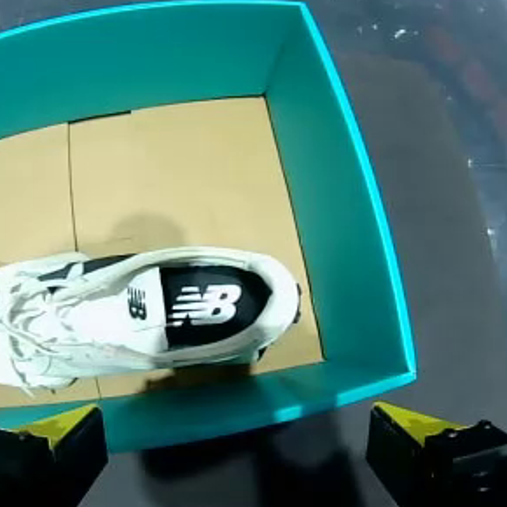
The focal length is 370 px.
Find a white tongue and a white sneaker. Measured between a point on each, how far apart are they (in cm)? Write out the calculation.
White tongue: pixel (130, 317), depth: about 22.1 cm
White sneaker: pixel (48, 322), depth: about 22.9 cm
Difference in the image plane: about 6.3 cm
Depth difference = 22.9 - 22.1 = 0.8 cm
Distance = sqrt(difference in the image plane^2 + depth difference^2) = sqrt(6.3^2 + 0.8^2) = 6.4 cm
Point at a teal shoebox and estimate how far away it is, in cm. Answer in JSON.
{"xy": [114, 60], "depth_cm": 26.6}
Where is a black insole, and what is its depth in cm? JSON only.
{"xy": [212, 303], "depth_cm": 28.0}
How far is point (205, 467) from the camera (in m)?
0.312
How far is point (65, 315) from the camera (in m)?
0.229
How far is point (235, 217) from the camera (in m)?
0.347
